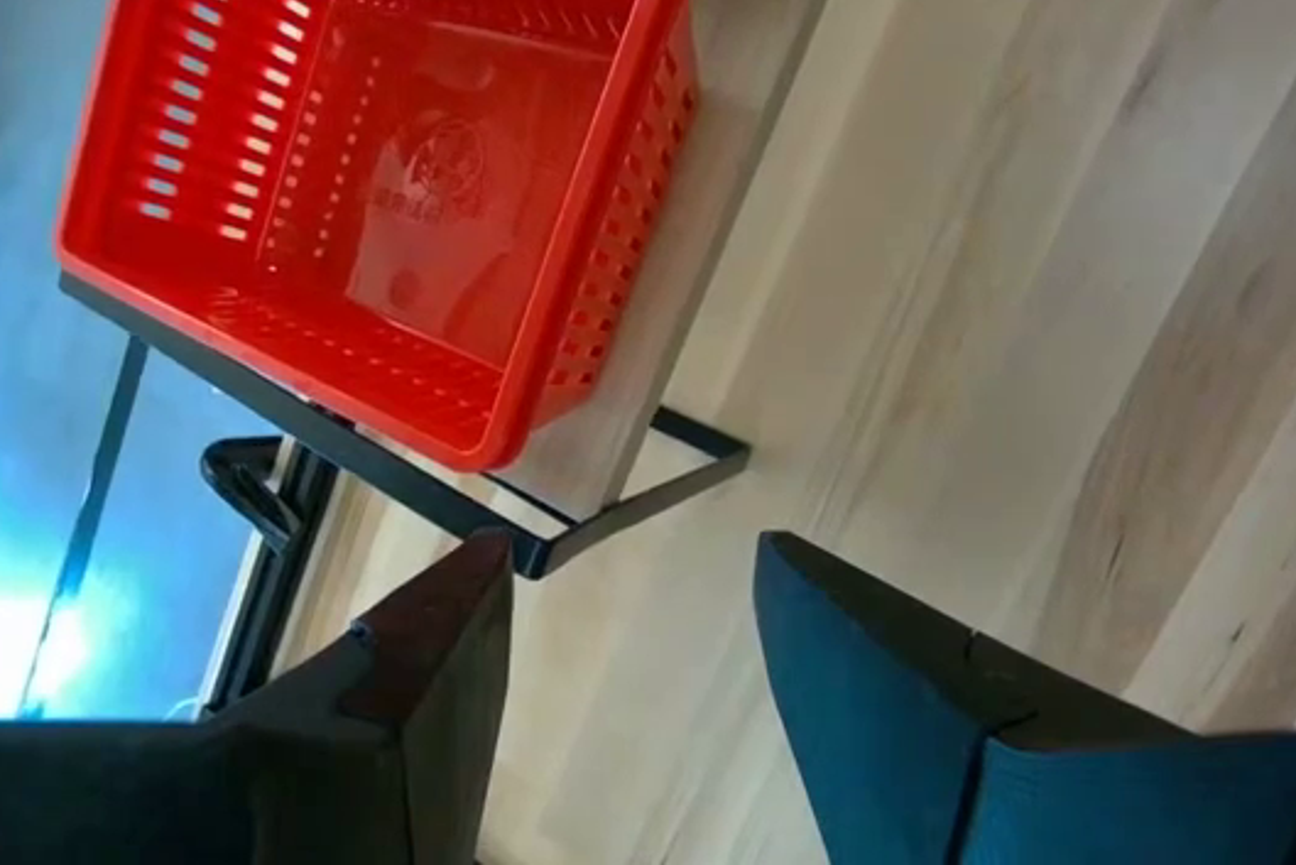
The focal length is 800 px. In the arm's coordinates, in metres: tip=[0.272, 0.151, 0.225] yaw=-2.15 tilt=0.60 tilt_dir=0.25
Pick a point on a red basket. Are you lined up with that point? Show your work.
Red basket: at (378, 158)
Going straight down, the gripper lands at: (868, 498)
Gap right in the picture ≈ -0.119 m
Gap up in the picture ≈ 0.107 m
Picture right, in the arm's axes = (cos(yaw), sin(yaw)) = (cos(-2.15), sin(-2.15)) = (-0.547, -0.837)
Picture up, in the arm's axes = (-sin(yaw), cos(yaw)) = (0.837, -0.547)
Move = gap right * picture right + gap up * picture up = -0.119 * (-0.547, -0.837) + 0.107 * (0.837, -0.547) = (0.155, 0.041) m
Goal = tip + move = (0.272, 0.151) + (0.155, 0.041) = (0.427, 0.192) m
Length of the move = sqrt(0.155^2 + 0.041^2) = 0.160 m
Lined up (within 0.02 m)? 0.160 >= 0.02, so no
